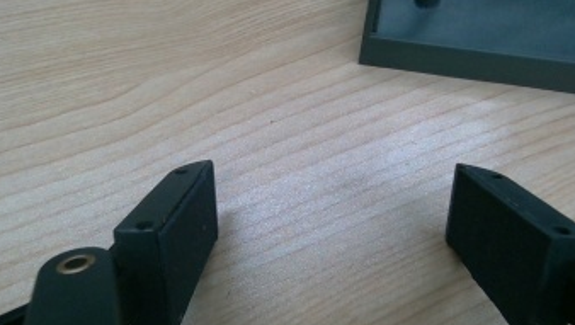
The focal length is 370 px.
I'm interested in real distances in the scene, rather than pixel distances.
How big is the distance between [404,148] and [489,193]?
2.15 inches

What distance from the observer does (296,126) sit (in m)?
0.129

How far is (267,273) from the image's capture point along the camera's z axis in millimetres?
105

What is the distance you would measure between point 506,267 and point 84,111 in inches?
5.36

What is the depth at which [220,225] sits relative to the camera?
11.2 centimetres

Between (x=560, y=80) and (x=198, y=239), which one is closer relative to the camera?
(x=198, y=239)

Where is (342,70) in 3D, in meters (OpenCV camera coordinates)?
(0.021, -0.035, 0.140)

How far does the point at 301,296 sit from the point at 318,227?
0.021m

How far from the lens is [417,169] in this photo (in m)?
0.121

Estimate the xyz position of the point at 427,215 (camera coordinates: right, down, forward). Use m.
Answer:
(0.043, 0.016, 0.113)

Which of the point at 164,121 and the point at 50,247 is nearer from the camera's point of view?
the point at 50,247

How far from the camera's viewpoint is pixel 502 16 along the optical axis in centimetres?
13.5

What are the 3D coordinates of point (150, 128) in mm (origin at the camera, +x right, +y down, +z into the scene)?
(-47, -12, 129)

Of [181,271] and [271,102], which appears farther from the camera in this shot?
[271,102]

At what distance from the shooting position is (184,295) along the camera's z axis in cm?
7.7

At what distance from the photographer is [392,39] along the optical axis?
12.8 centimetres

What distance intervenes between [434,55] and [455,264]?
2.84 inches

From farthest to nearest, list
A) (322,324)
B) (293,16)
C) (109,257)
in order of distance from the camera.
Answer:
1. (293,16)
2. (322,324)
3. (109,257)

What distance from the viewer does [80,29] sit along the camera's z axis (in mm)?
153

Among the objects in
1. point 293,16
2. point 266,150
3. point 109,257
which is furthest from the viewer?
point 293,16

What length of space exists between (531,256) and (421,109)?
3.17 inches

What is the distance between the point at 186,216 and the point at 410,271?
66mm

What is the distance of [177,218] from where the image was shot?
0.242 ft
